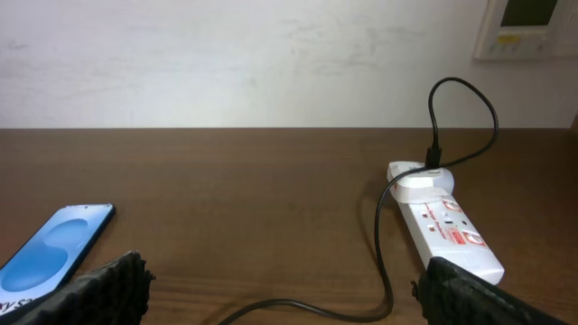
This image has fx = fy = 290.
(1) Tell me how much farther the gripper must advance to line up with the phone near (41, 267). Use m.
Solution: Around 0.153m
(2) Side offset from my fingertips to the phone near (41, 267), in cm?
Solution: Left: 25.4cm
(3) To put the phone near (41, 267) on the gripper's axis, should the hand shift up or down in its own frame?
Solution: Down
